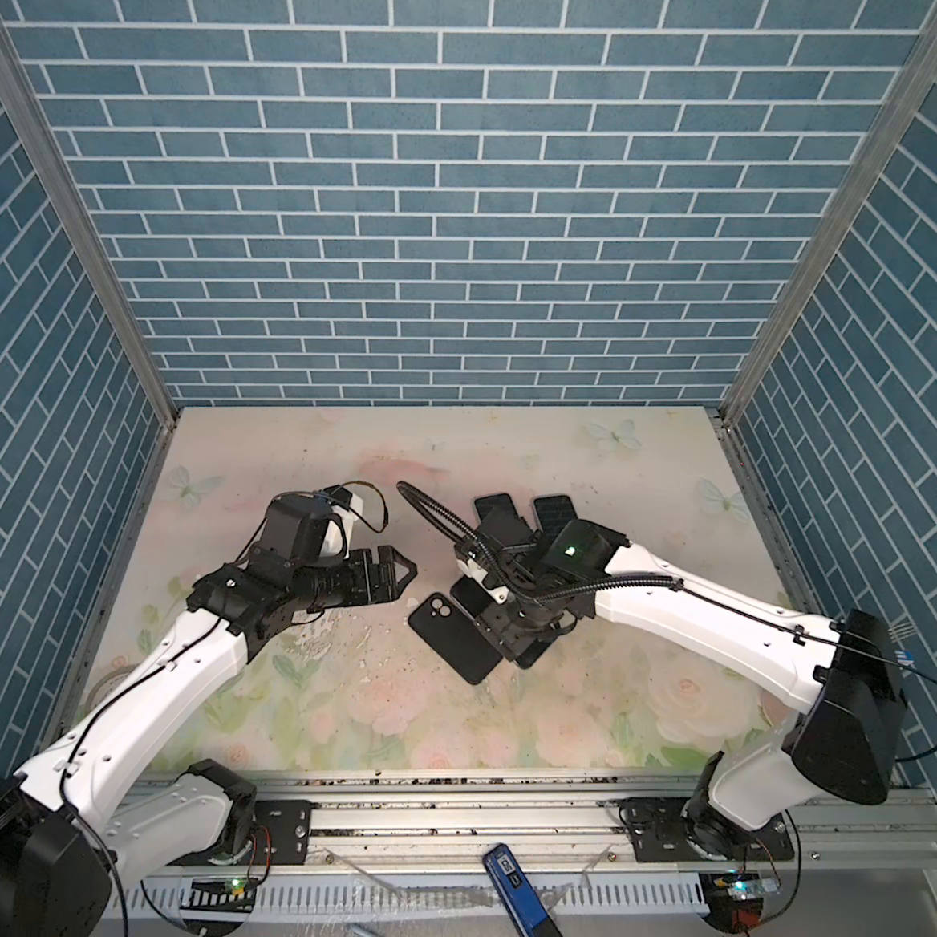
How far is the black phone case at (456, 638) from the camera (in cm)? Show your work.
Actual span: about 15.1 cm
Opposite edges: (421, 603), (490, 672)
Span in pixels = sqrt((490 - 421)^2 + (672 - 603)^2) = 98 px
Focal length: about 590 px
Distance from the camera = focal length * actual span / span in pixels = 590 * 15.1 / 98 = 90.9 cm
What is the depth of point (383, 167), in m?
0.884
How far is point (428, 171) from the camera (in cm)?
89.1
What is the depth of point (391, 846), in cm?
74.5
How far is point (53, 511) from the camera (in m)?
0.887
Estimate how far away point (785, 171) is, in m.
0.897
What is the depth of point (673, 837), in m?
0.745
